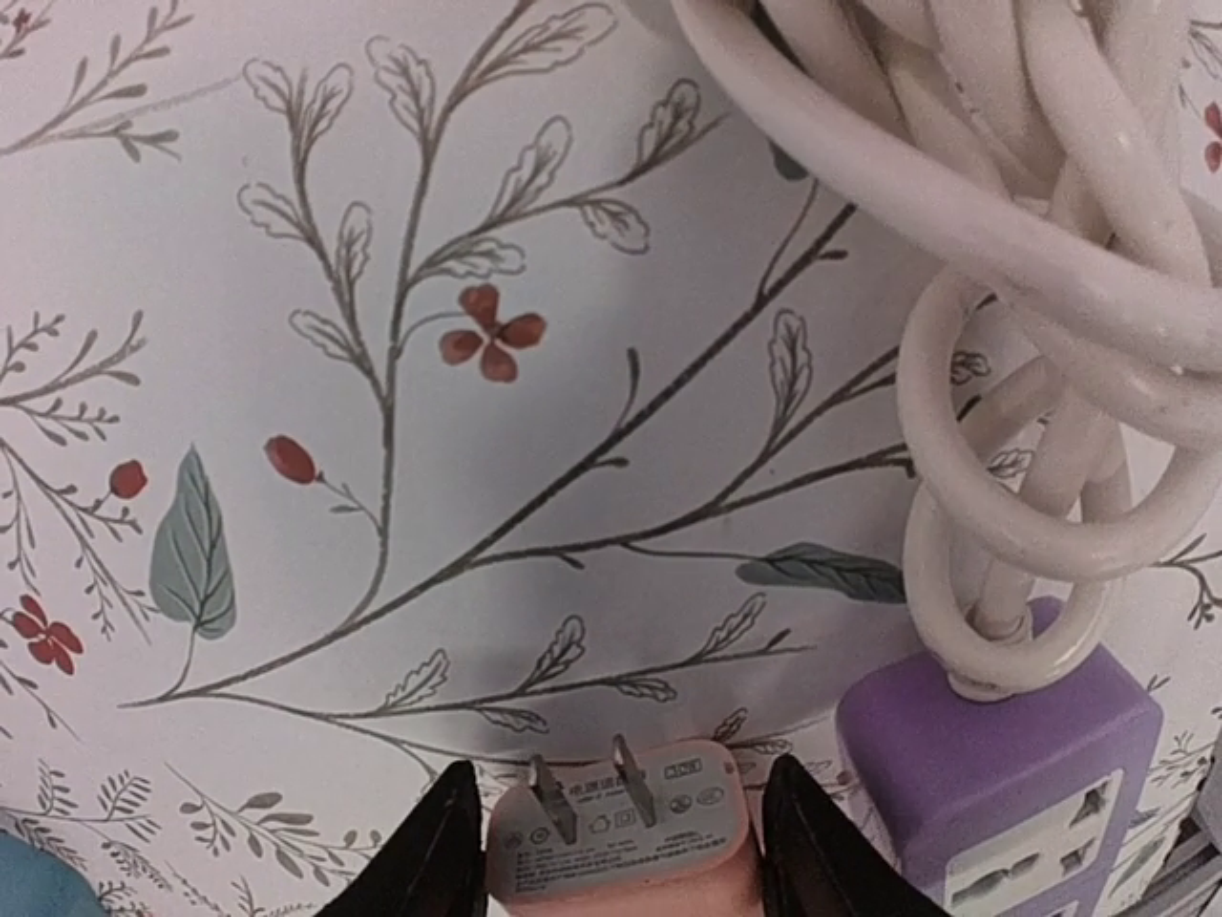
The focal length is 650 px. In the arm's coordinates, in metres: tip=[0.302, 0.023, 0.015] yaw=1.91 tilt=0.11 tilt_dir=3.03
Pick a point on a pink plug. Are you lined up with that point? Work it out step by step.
Pink plug: at (615, 828)
Going straight down, the gripper lands at: (621, 790)
Offset right in the picture ≈ -0.002 m
Offset up in the picture ≈ -0.002 m
Picture right, in the arm's axes = (cos(yaw), sin(yaw)) = (cos(1.91), sin(1.91)) = (-0.333, 0.943)
Picture up, in the arm's axes = (-sin(yaw), cos(yaw)) = (-0.943, -0.333)
Move = offset right · picture right + offset up · picture up = -0.002 · (-0.333, 0.943) + (-0.002) · (-0.943, -0.333) = (0.003, -0.001) m
Goal = tip + move = (0.302, 0.023) + (0.003, -0.001) = (0.305, 0.022) m
Length of the move = √(0.003² + (-0.001)²) = 0.003 m
Lined up (within 0.02 m)? 0.003 < 0.02, so yes
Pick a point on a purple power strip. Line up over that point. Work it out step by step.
Purple power strip: at (1003, 767)
Going straight down, the gripper lands at: (621, 790)
Offset right in the picture ≈ 0.052 m
Offset up in the picture ≈ 0.015 m
Picture right, in the arm's axes = (cos(yaw), sin(yaw)) = (cos(1.91), sin(1.91)) = (-0.333, 0.943)
Picture up, in the arm's axes = (-sin(yaw), cos(yaw)) = (-0.943, -0.333)
Move = offset right · picture right + offset up · picture up = 0.052 · (-0.333, 0.943) + 0.015 · (-0.943, -0.333) = (-0.031, 0.044) m
Goal = tip + move = (0.302, 0.023) + (-0.031, 0.044) = (0.271, 0.067) m
Length of the move = √((-0.031)² + 0.044²) = 0.054 m
Lined up already (within 0.02 m)? 0.054 ≥ 0.02, so no
